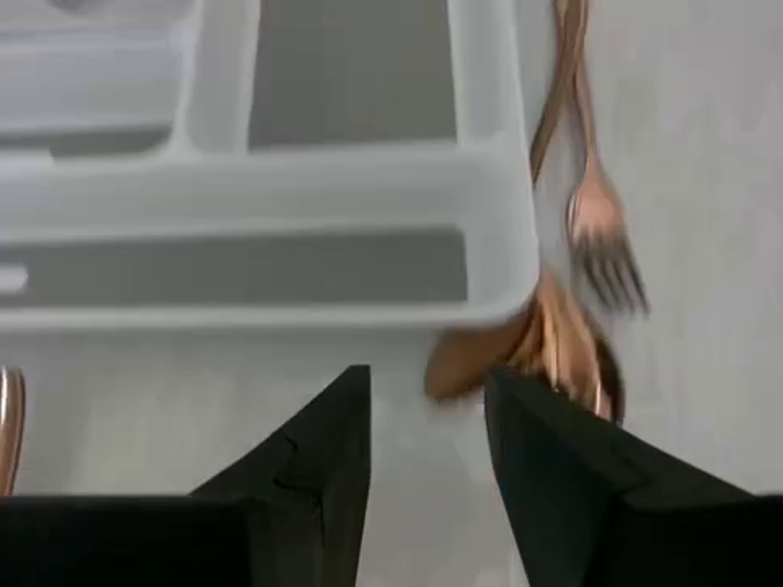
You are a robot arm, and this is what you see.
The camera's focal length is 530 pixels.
Left or right: where is the slim copper handle located at (7, 410) relative to the jaws? Answer in JSON. Answer: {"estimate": "left"}
What is the depth gap between the gripper fingertips and the fork located at (597, 237), along the approach direction only, in centimeters? Roughly is fine. Answer in JSON. Answer: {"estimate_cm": 11}
What advance is still needed to bring the fingertips level with the slim copper handle located at (7, 410), in centimeters? Roughly is fine. Answer in JSON. Answer: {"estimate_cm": 8}
Need to align with the fork located at (597, 237): what's my horizontal and vertical correction, in centimeters? Roughly is fine. Answer in JSON. Count right and up as positive. Answer: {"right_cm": 8, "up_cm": 0}
In the image seen by the wrist camera, must the arm shift upward or downward to aim at the slim copper handle located at (7, 410)? Answer in JSON. Answer: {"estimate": "down"}
